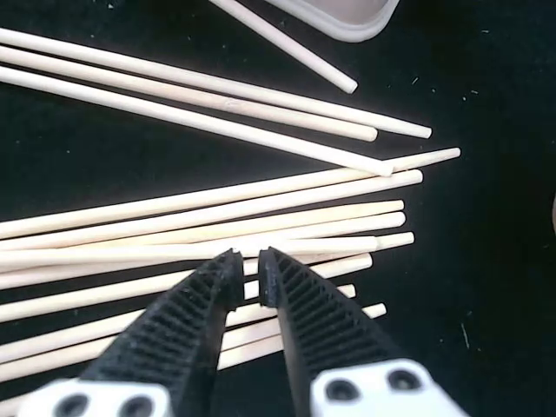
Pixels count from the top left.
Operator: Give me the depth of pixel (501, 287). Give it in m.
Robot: 0.162
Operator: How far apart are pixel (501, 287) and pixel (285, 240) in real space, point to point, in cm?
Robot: 9.1
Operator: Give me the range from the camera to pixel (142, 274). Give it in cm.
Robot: 15.3
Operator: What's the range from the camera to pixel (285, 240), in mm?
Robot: 157
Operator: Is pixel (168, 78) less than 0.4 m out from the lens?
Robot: yes
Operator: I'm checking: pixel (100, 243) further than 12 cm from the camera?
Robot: yes
